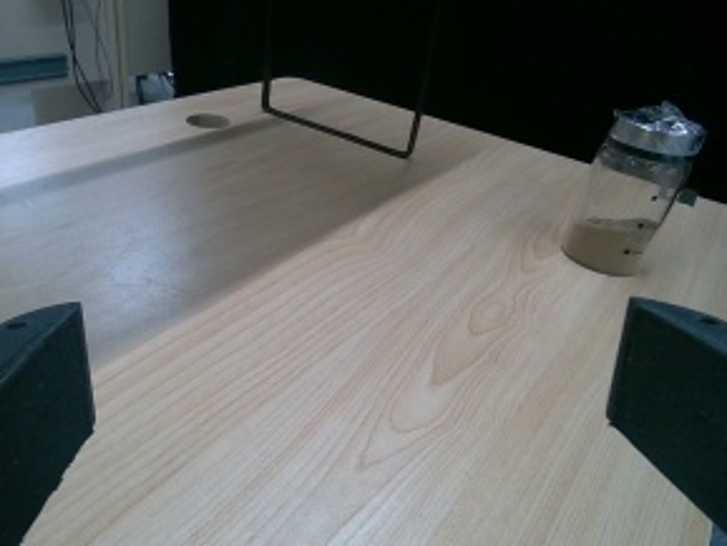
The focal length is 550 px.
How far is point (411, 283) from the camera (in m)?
0.404
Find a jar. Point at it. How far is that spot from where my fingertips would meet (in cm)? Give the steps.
Where the fingertips would meet: at (338, 324), depth ≈ 11.4 cm
Jar: at (630, 189), depth ≈ 41.2 cm
Ahead = object depth - fingertip depth = 41.2 - 11.4 = 29.8 cm
Right of the fingertips ≈ 24.7 cm
Down from the fingertips ≈ -8.2 cm
Total distance = √(ahead² + right² + down²) = √(29.8² + 24.7² + (-8.2)²) = 39.6 cm
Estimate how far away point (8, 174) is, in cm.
50.2
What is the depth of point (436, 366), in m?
0.327
